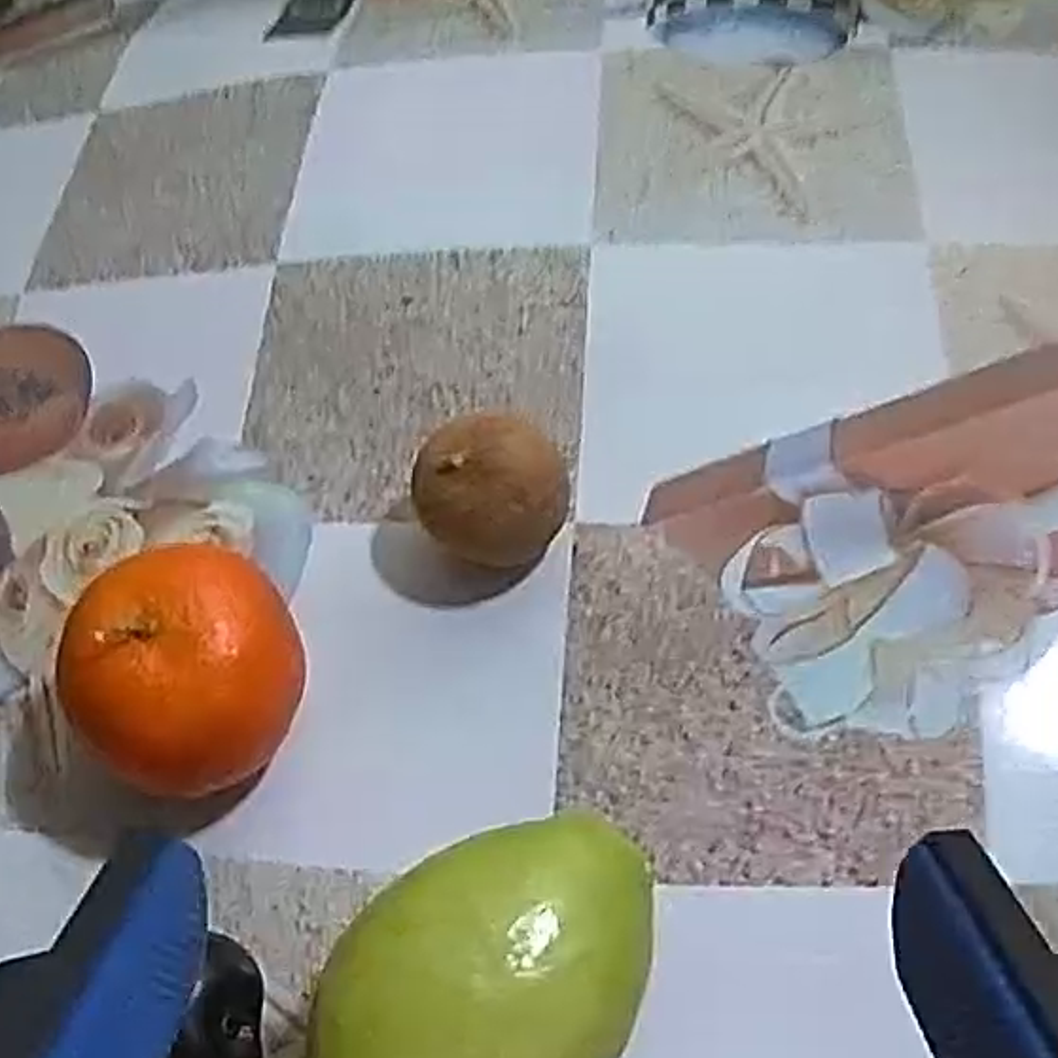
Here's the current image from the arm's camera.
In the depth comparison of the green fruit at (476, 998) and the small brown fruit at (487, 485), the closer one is the green fruit.
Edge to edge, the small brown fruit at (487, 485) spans 2.5 centimetres.
